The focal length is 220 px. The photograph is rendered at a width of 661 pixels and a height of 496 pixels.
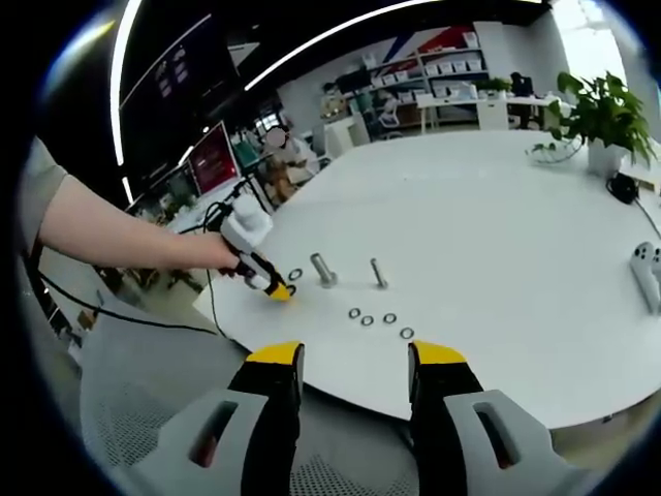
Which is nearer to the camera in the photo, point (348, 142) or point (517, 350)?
point (517, 350)

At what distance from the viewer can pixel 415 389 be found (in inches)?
3.01

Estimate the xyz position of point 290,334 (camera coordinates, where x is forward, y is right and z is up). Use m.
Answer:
(0.336, -0.094, -0.143)

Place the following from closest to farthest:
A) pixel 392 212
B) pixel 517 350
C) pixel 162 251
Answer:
1. pixel 517 350
2. pixel 162 251
3. pixel 392 212

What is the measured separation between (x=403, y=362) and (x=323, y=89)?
546.6 centimetres

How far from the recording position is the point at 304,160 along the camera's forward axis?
2216 mm

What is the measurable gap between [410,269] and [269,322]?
273mm

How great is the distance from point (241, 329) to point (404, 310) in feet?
1.04

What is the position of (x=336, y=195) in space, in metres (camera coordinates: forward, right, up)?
(0.714, -0.036, 0.174)

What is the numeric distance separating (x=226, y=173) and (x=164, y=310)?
2.41m

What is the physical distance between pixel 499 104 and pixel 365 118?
101.75 inches

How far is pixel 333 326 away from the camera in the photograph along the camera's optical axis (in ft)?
1.06

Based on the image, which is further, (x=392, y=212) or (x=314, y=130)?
(x=314, y=130)

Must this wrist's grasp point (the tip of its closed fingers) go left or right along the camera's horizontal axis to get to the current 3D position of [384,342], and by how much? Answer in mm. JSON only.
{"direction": "right", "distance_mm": 39}

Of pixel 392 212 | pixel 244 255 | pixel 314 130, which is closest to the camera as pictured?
pixel 244 255

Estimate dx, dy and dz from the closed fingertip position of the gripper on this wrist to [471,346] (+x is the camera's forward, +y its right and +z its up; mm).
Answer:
(90, 141, -66)

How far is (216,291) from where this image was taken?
0.53 m

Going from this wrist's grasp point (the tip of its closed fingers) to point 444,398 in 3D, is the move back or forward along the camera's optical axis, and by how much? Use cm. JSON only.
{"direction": "back", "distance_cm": 7.1}

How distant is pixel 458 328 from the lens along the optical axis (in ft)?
0.81

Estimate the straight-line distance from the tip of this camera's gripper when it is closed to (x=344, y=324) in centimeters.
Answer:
20.1

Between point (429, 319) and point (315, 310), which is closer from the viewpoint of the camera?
point (429, 319)

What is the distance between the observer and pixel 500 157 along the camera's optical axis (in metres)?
0.56

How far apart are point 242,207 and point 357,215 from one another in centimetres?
32.6

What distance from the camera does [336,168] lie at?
3.213ft

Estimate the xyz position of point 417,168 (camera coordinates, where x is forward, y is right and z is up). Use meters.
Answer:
(0.667, 0.234, 0.262)

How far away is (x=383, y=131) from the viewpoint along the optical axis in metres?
3.99

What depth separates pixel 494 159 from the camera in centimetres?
55.7
